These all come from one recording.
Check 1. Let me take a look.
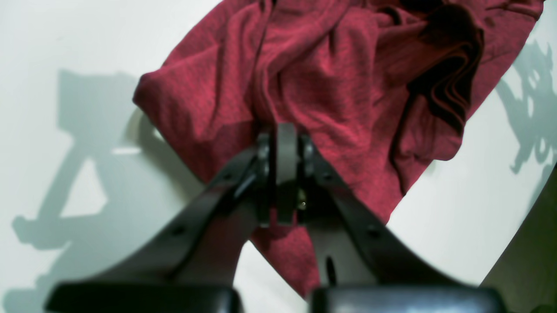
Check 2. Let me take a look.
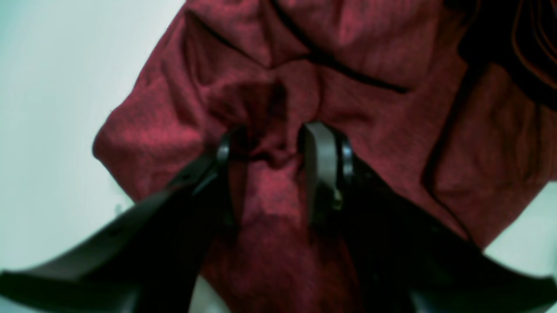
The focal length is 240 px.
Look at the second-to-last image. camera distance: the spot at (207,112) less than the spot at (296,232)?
yes
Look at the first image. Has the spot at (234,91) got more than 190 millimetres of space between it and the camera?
no
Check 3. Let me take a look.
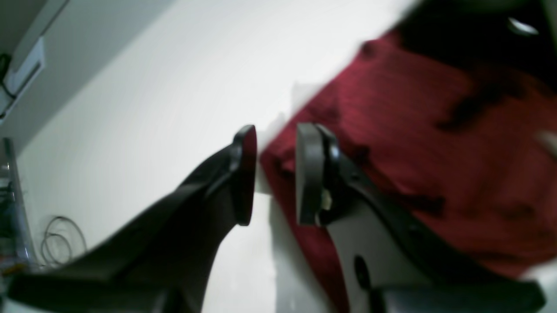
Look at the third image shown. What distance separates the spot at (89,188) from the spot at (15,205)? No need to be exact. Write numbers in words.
two hundred twenty-two millimetres
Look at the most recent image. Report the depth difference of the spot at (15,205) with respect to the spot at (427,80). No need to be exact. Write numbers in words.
two hundred thirty-nine millimetres
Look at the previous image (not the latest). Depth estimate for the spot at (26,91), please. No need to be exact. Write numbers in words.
one hundred thirty-one millimetres
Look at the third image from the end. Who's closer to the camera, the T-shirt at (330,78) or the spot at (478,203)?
the T-shirt at (330,78)
